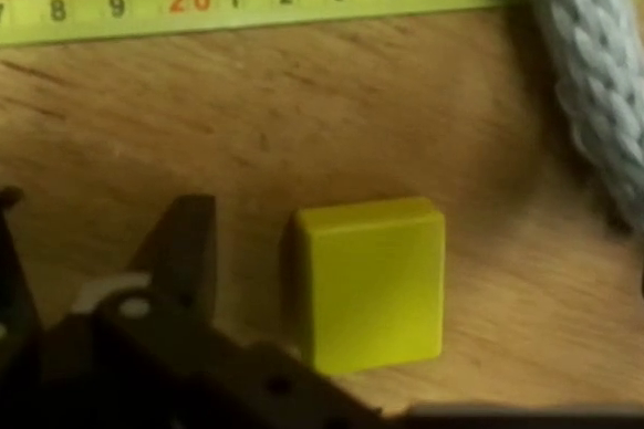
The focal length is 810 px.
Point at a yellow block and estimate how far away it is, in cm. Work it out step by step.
Position in the image: (370, 247)
Edges: (367, 203), (372, 367)
Apparent span = √((372 − 367)² + (367 − 203)²) = 164 px
True span ≈ 3.3 cm
Distance from the camera = focal length × true span / apparent span = 810 × 3.3 / 164 = 16.3 cm
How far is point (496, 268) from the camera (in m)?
0.171
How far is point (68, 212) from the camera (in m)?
0.148
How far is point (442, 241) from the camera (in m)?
0.153
